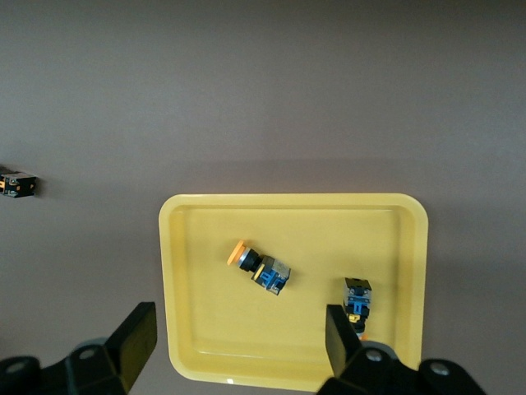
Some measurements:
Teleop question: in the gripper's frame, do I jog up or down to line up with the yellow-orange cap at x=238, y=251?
Down
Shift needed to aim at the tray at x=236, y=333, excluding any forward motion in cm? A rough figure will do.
Left by 3 cm and down by 17 cm
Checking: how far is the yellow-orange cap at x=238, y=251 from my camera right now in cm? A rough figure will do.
40 cm
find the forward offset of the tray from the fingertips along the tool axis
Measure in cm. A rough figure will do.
27 cm
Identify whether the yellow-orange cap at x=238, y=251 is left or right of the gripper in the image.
Left
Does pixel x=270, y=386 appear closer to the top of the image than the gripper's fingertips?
No
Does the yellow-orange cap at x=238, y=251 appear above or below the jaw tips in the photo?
Above
